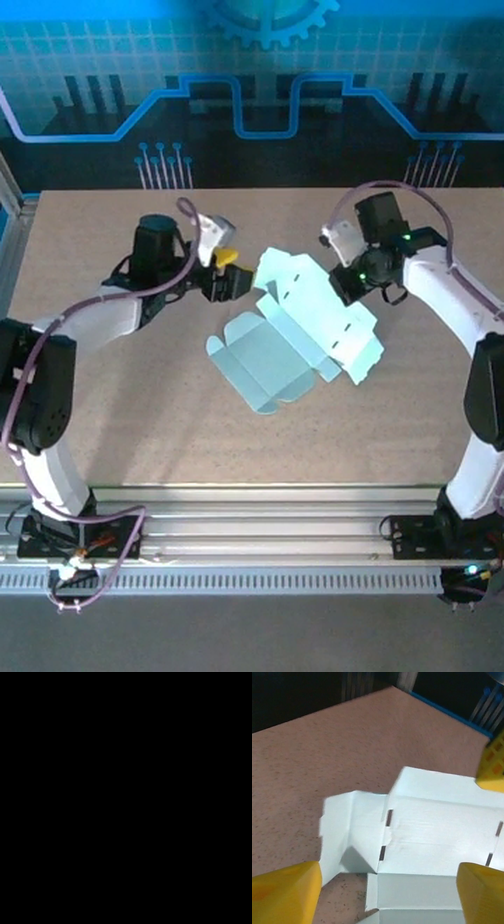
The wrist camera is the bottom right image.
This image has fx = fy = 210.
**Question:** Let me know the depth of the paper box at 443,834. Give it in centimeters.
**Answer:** 24.6

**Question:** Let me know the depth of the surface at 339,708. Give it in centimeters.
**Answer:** 51.4

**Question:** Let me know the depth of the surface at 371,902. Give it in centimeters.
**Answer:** 23.8

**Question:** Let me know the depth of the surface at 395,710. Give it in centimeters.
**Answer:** 57.1

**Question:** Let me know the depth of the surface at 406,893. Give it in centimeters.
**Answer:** 24.9

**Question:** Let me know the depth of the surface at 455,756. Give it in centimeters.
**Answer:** 48.2

